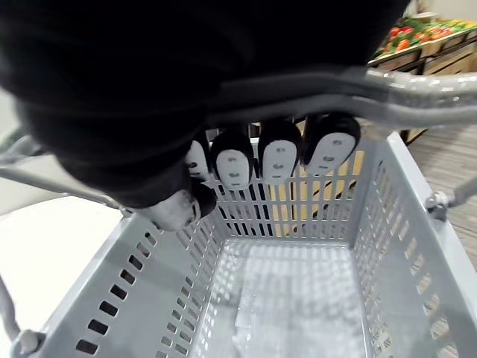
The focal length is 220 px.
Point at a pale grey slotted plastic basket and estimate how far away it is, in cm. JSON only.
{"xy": [247, 281], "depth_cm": 33.0}
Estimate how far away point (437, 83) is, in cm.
6.1
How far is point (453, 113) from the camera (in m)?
0.06
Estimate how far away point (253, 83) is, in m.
0.07
